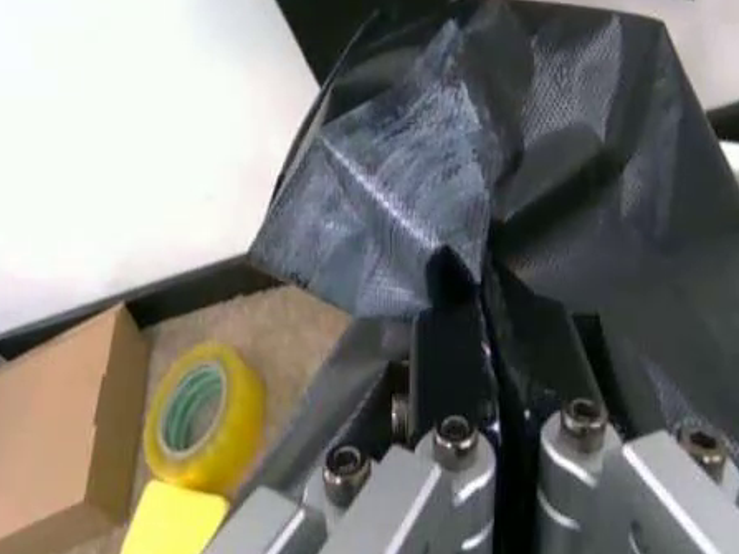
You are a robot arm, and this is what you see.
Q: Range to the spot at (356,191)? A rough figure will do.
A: Approx. 125 millimeters.
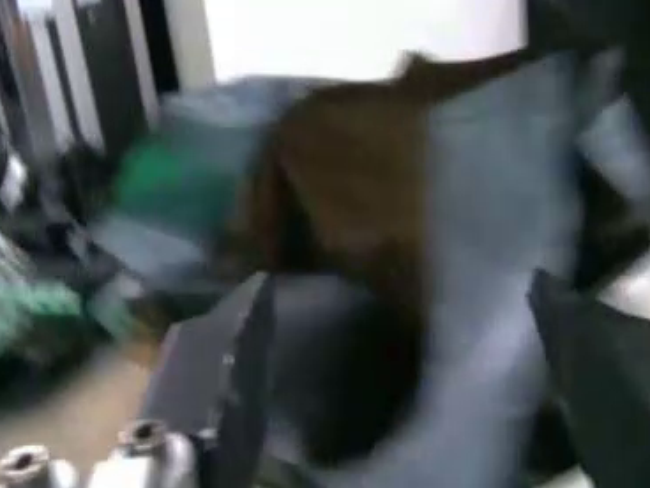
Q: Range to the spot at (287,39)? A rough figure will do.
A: Approx. 915 millimeters.
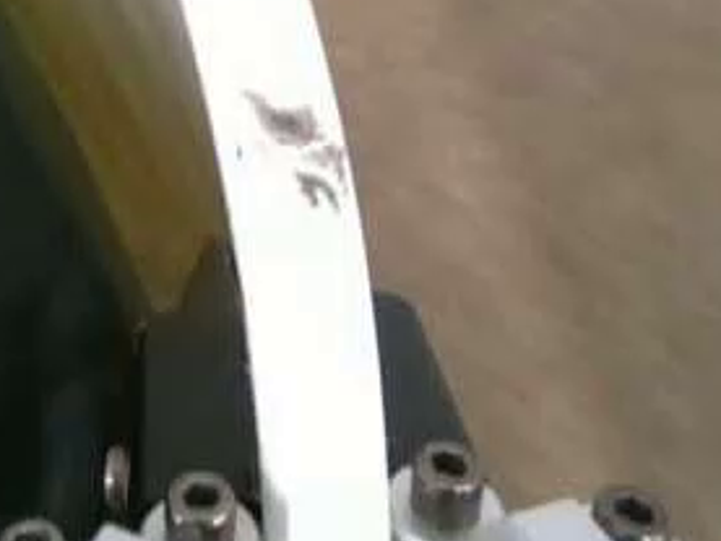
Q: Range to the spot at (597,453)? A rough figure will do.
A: Approx. 392 millimeters.
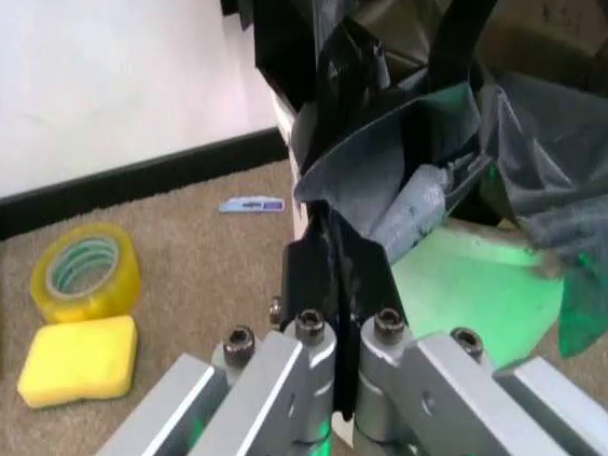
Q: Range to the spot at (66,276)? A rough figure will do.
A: Approx. 473 millimeters.
